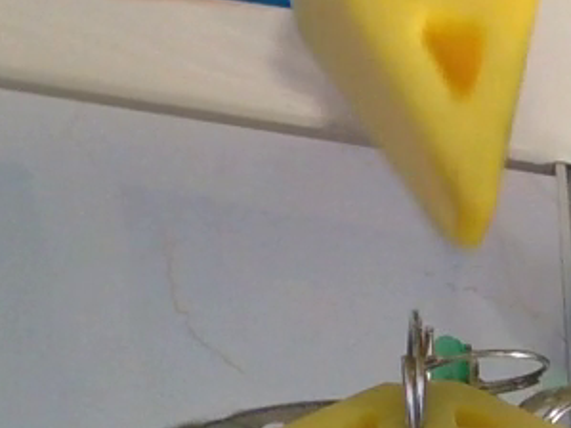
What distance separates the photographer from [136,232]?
2.150 ft

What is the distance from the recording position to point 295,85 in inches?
31.02

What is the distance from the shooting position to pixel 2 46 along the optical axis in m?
0.867

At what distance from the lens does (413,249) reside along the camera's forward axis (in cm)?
63.5

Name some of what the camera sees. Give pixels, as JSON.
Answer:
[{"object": "keyring", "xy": [415, 360]}]

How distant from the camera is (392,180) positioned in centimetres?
71.9

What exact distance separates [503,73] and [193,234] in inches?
23.72

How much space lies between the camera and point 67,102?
0.839 meters

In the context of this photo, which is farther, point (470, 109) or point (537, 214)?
point (537, 214)

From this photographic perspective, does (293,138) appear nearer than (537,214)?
No

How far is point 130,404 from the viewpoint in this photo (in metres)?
0.510

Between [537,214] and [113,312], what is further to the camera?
[537,214]

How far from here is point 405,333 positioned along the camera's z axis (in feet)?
1.824

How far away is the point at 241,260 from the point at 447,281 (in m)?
0.167

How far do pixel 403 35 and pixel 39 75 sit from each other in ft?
2.865

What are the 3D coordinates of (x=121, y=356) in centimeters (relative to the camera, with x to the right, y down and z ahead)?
(-10.9, 9.5, 54.3)

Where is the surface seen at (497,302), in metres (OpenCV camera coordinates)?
(0.166, 0.070, 0.581)

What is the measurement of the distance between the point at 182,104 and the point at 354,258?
1.032 ft
